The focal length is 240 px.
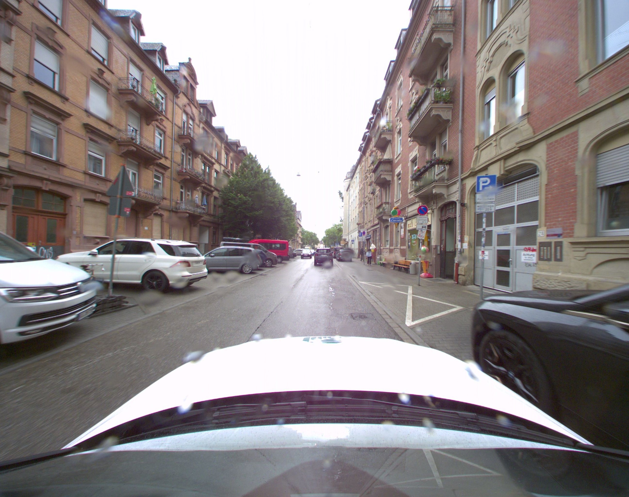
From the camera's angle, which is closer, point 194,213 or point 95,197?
point 95,197

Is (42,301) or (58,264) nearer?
(42,301)

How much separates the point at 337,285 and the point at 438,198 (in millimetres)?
6906

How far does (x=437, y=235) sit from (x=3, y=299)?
13.6 metres

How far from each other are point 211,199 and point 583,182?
3178 cm

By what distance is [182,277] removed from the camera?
770cm

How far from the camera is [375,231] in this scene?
2569 centimetres

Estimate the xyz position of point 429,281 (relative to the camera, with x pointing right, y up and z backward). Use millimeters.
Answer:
(4924, -1497, -10444)

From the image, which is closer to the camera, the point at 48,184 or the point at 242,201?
the point at 48,184

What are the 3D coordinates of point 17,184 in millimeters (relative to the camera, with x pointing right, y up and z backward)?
(-13957, 2884, -10902)

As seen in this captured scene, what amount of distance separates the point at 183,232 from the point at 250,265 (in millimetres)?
13560

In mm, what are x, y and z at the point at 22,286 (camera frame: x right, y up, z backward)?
(-4104, -546, -3258)

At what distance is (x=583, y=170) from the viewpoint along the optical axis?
5242 millimetres

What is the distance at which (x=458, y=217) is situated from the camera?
9985mm

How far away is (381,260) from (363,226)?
459 inches

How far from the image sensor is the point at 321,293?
26.5ft

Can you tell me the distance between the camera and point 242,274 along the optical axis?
46.4 ft

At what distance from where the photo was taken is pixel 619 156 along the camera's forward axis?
4753 mm

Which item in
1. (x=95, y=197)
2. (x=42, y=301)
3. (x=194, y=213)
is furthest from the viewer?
(x=194, y=213)

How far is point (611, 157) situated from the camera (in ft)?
16.0

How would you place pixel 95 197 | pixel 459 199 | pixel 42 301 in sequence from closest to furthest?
1. pixel 42 301
2. pixel 459 199
3. pixel 95 197

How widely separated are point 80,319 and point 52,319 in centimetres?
46

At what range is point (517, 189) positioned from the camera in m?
7.31
